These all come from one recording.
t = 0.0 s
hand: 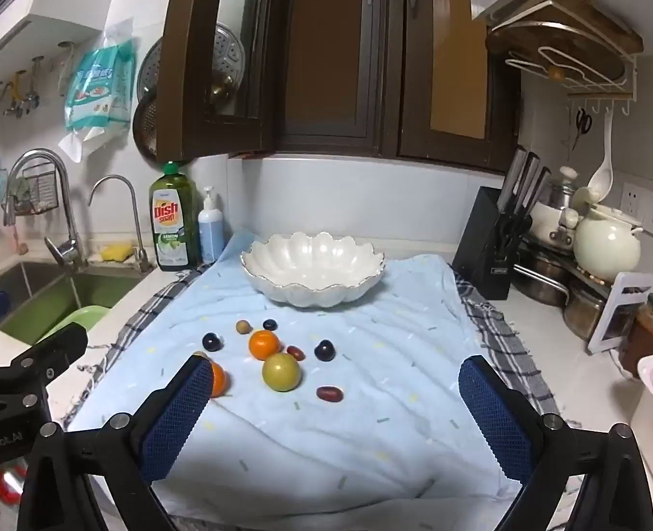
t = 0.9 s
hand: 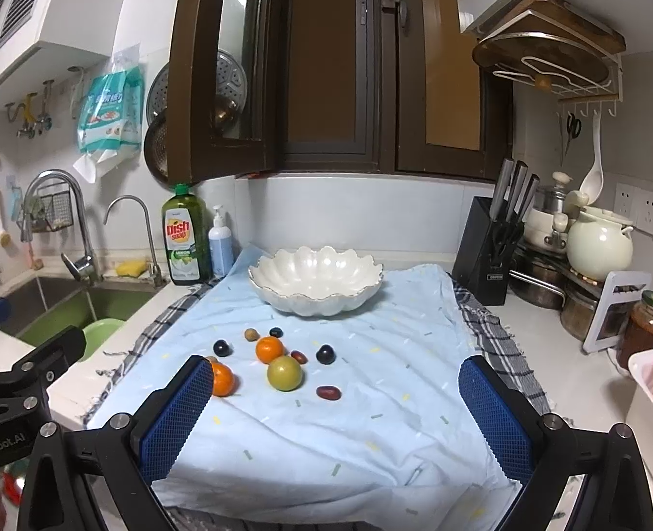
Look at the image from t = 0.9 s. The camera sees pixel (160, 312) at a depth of 58cm.
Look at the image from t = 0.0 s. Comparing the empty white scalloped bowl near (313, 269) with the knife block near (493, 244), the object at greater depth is the empty white scalloped bowl.
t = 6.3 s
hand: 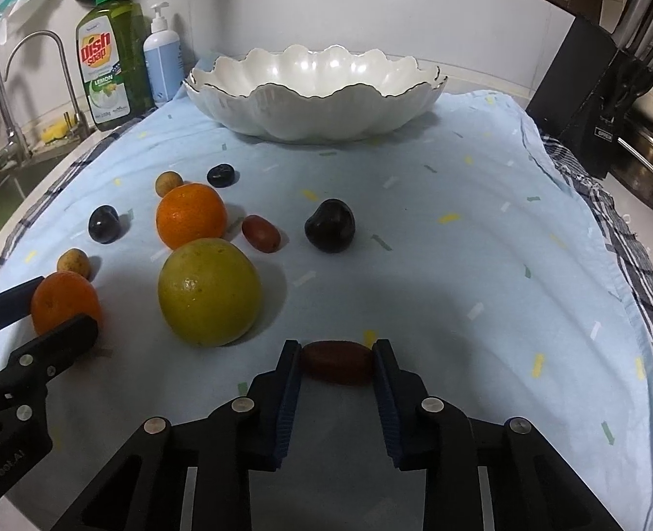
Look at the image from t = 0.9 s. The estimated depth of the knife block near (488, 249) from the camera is 57cm.
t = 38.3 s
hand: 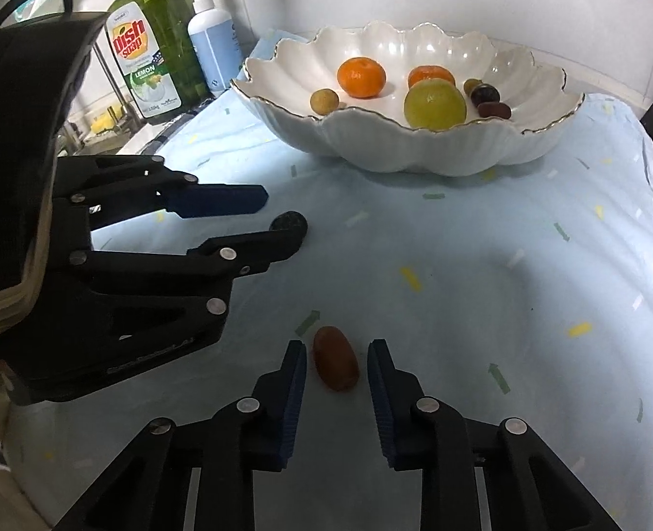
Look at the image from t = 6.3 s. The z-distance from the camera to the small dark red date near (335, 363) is 11cm.
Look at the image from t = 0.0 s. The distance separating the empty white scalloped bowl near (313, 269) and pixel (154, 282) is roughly 37cm.
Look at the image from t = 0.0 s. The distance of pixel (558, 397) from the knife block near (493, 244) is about 34cm.
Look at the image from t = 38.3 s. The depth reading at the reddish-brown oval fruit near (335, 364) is 12cm.
